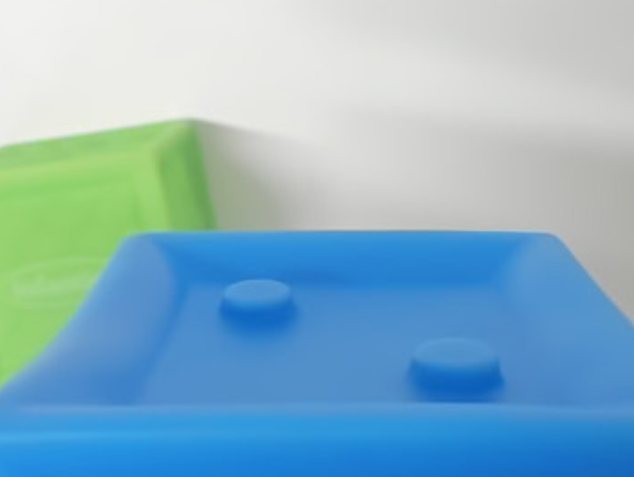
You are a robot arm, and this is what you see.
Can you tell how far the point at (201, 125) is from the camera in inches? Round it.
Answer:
In this image, the depth of the point at (201, 125) is roughly 10 inches.
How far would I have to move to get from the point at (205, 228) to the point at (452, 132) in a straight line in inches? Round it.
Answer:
The estimated distance from the point at (452, 132) to the point at (205, 228) is 3 inches.
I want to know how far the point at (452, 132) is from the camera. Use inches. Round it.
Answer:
The camera depth at the point at (452, 132) is 10 inches.
